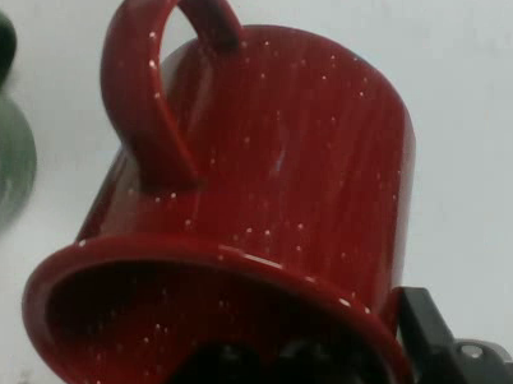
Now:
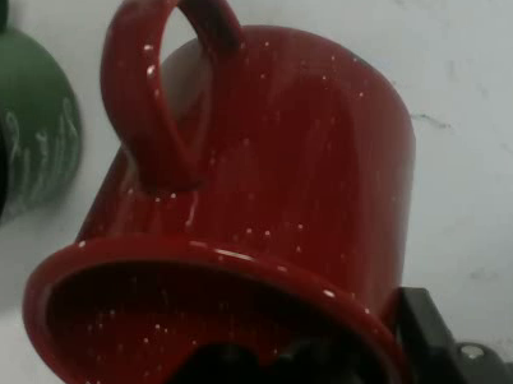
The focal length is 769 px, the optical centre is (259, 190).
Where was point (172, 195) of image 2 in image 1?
moved
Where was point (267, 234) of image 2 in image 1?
moved
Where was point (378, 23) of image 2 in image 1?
hidden
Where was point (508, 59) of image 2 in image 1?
hidden
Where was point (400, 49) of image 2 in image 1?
hidden
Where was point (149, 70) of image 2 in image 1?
moved
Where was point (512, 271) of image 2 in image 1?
out of view
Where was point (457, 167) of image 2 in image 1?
hidden
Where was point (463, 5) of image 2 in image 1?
hidden
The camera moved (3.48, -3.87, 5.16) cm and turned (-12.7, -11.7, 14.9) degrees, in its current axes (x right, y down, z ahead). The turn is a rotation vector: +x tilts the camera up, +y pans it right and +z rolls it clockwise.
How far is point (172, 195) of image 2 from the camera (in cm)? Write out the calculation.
Match in image 1: it moved, so can't triangulate
Estimated depth ≈ 14.2 cm
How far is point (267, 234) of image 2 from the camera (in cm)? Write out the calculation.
Match in image 1: it moved, so can't triangulate
Estimated depth ≈ 13.8 cm
